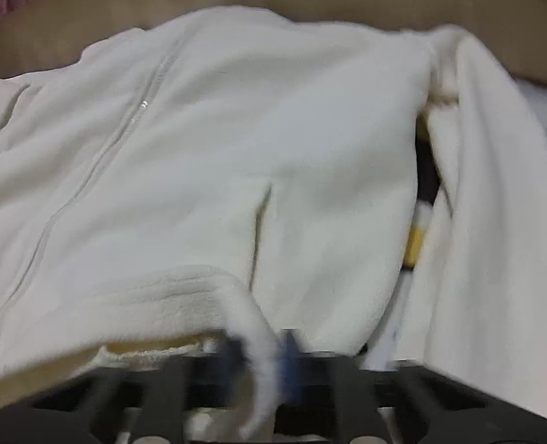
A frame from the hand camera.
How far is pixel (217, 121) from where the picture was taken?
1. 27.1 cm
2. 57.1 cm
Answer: 1
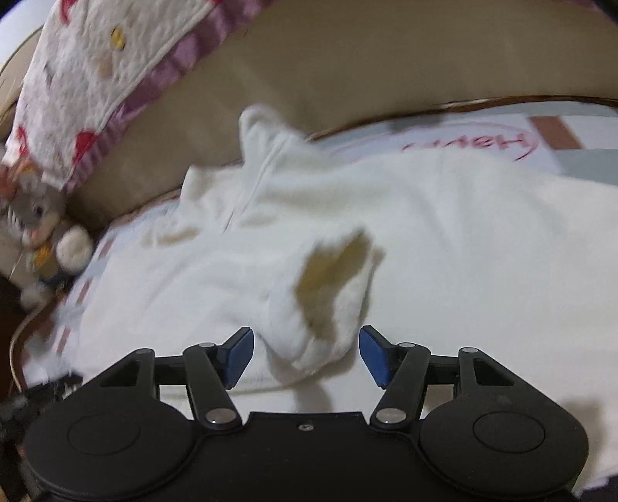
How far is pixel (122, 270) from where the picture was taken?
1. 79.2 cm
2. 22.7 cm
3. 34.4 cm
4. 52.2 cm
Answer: 3
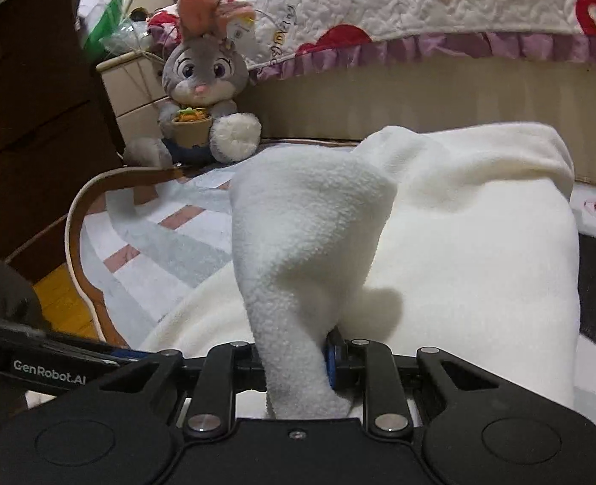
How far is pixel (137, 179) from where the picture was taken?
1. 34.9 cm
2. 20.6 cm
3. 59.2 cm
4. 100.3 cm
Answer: 3
